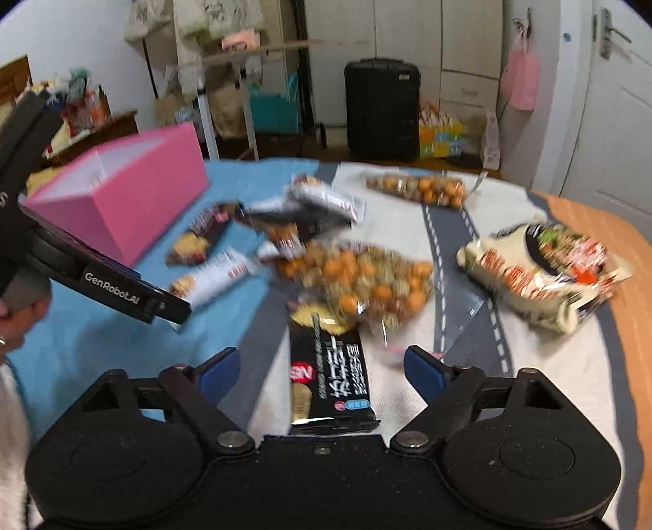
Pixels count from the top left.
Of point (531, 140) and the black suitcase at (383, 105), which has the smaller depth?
point (531, 140)
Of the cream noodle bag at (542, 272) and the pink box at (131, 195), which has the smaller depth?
the cream noodle bag
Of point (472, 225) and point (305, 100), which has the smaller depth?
point (472, 225)
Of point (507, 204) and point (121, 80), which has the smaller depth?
point (507, 204)
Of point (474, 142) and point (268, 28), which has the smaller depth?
point (268, 28)
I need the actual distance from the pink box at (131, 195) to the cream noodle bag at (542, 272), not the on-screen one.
434 mm
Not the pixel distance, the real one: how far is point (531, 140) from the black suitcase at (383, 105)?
709 mm
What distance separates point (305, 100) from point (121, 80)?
1100 mm
